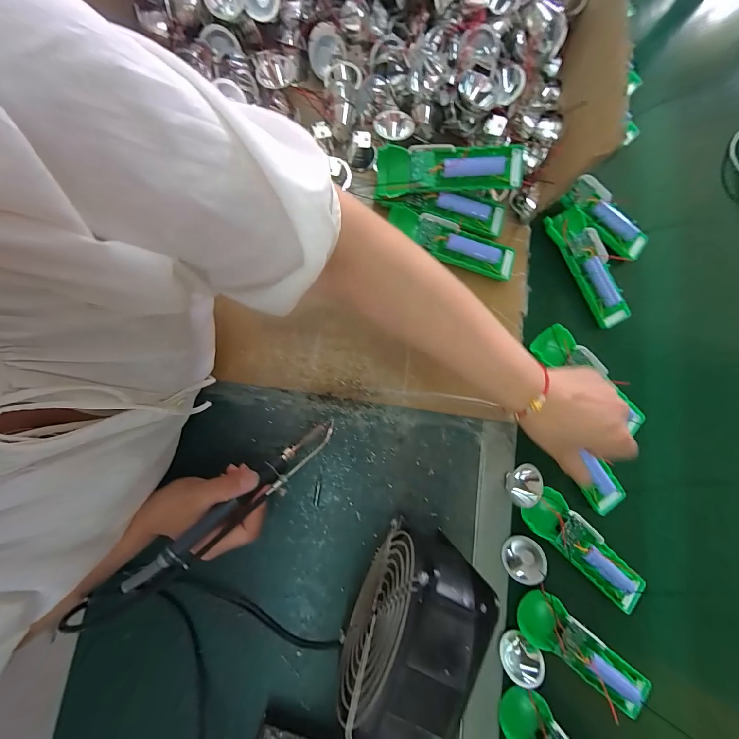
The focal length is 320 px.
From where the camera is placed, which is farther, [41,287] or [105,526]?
[105,526]

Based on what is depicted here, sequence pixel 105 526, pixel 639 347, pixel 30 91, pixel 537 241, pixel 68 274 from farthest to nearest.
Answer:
pixel 639 347
pixel 537 241
pixel 105 526
pixel 68 274
pixel 30 91

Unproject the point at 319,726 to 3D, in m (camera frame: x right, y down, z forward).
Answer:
(-0.047, 0.339, 0.304)

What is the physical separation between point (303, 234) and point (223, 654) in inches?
15.64

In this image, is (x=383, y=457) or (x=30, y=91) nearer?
(x=30, y=91)

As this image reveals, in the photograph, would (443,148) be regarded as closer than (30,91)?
No

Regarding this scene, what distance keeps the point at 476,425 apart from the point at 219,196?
332 millimetres

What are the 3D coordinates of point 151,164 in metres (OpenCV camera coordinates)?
(-0.093, -0.088, 0.136)

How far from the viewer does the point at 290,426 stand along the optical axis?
0.36m

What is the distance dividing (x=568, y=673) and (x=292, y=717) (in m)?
0.68

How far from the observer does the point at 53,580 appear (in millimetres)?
209

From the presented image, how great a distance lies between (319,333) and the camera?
0.37m

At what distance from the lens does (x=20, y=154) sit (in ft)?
0.34

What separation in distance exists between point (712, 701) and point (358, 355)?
0.95 meters

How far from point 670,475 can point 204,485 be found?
2.690 feet

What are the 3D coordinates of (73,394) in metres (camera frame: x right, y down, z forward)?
(-0.171, 0.014, 0.185)

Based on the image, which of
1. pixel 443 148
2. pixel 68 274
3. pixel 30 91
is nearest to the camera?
pixel 30 91

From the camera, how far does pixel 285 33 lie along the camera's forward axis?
1.160 ft

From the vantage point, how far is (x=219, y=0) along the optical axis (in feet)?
1.06

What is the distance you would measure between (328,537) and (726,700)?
877 mm

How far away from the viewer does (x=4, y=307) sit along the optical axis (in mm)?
145

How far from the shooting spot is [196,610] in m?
0.32

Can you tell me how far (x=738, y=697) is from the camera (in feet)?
1.97
